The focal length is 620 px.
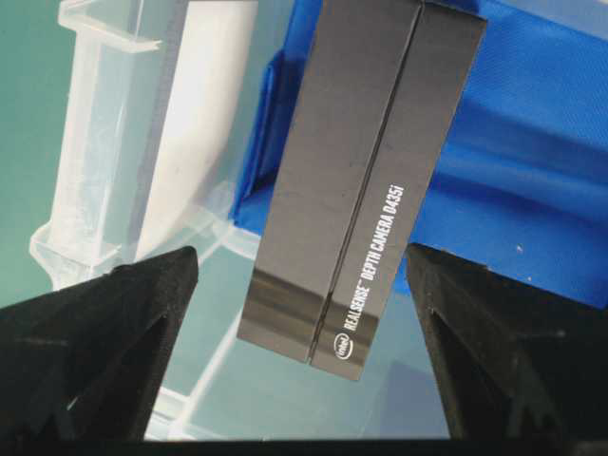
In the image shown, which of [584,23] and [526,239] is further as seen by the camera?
[526,239]

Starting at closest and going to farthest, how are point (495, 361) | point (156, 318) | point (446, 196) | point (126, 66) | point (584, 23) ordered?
point (495, 361) < point (156, 318) < point (126, 66) < point (584, 23) < point (446, 196)

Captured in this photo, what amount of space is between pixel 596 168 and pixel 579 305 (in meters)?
0.197

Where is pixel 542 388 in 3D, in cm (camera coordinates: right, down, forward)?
(3.4, 2.1, 8.7)

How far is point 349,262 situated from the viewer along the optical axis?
0.226 m

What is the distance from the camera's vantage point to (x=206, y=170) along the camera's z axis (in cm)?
26.0

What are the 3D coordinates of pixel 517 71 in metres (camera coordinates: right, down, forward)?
(0.095, -0.072, 0.269)

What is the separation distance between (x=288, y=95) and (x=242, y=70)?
4.2cm

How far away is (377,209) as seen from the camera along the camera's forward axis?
216mm

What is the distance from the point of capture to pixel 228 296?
35.9 cm

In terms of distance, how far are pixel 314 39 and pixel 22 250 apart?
0.312m

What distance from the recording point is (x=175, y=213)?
0.245m

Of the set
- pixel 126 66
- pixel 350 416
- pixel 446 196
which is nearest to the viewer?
pixel 126 66

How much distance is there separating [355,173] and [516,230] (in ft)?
0.393

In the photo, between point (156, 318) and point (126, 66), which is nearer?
point (156, 318)

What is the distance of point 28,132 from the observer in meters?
0.395

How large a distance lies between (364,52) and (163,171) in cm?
8.0

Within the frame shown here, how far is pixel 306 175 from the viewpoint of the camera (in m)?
0.217

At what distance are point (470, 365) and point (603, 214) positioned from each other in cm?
19.4

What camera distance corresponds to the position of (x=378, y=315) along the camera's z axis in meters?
0.232

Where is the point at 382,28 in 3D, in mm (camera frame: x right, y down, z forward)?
(26, -65, 193)

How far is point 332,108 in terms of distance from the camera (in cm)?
20.6

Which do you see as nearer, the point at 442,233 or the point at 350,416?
the point at 442,233
